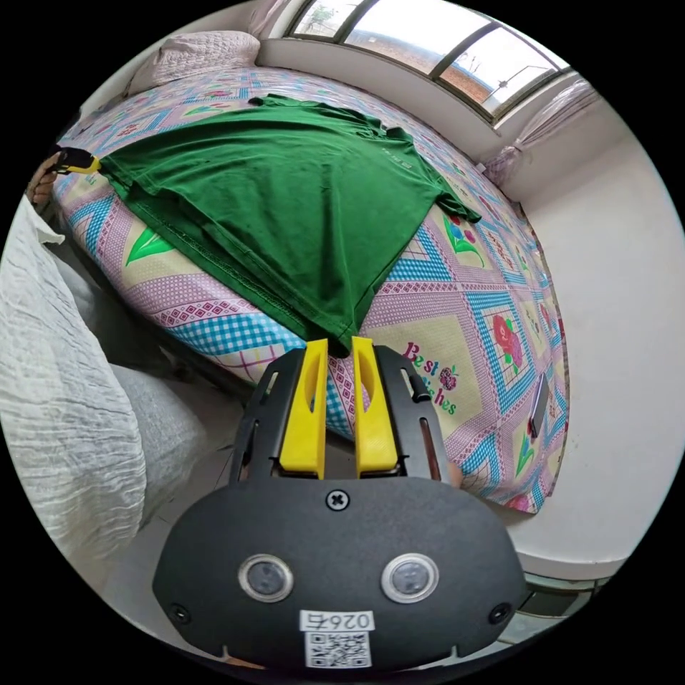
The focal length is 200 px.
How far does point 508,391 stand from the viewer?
31.3 cm

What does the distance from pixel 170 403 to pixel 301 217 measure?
267 millimetres

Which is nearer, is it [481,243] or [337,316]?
[337,316]

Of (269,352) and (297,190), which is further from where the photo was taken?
(297,190)

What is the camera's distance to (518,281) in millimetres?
476

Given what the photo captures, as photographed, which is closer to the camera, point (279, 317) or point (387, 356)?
point (387, 356)

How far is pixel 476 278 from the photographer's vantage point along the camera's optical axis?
351 millimetres

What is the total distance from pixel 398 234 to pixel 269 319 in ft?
0.760

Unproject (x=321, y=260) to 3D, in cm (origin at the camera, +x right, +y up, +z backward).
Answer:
(-2.4, 9.1, -21.5)

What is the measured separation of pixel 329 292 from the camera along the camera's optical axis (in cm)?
20.8

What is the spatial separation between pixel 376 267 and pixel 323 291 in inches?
3.36

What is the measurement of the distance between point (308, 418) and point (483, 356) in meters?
0.341

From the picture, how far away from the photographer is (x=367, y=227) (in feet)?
0.845

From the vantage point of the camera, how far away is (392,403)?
0.078 meters

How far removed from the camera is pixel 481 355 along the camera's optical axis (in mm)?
297

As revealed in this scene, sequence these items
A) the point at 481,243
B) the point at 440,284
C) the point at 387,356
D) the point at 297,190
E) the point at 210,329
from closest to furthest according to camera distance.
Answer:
1. the point at 387,356
2. the point at 210,329
3. the point at 297,190
4. the point at 440,284
5. the point at 481,243

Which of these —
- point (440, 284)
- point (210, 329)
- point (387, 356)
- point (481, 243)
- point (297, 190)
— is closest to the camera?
point (387, 356)

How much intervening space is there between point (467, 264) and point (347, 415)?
1.246 feet

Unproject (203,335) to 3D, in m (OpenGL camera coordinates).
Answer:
(-0.131, 0.007, -0.165)

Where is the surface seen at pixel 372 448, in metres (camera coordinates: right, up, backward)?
(0.010, -0.036, -0.063)

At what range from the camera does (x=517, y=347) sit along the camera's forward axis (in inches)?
14.25

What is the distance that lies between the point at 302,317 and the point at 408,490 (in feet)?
0.586

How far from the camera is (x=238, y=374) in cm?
17.5
